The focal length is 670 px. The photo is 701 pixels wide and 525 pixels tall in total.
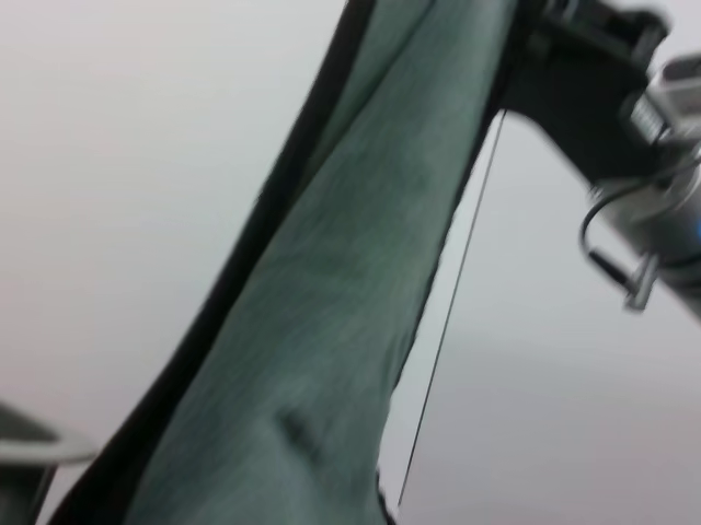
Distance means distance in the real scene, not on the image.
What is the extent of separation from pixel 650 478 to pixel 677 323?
0.177m

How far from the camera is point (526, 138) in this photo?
89.6cm

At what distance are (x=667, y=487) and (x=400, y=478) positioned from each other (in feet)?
0.939

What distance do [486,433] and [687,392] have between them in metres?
0.223

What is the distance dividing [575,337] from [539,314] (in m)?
0.049

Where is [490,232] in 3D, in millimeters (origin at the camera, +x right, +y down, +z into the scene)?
(191, -43, 870)

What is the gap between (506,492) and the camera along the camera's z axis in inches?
30.19

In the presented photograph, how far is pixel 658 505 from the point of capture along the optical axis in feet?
2.334

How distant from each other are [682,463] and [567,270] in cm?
24.7

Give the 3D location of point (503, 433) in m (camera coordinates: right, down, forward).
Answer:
(0.188, 0.199, 0.789)

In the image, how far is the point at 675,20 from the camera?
0.881m

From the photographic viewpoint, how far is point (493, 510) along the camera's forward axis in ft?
2.511

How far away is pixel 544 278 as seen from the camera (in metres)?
0.833

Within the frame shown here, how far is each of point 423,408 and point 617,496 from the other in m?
0.229

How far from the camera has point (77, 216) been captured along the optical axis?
45.2cm

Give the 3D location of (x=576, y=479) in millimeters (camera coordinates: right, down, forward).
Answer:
(259, 239, 749)

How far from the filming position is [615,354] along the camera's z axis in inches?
30.73

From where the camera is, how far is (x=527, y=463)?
0.771m
